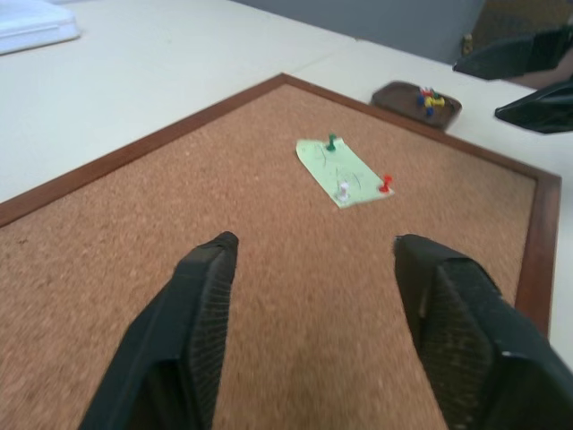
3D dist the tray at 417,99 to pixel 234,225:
29.4cm
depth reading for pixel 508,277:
20.9cm
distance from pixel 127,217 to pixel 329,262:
12.2cm
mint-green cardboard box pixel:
not in this picture
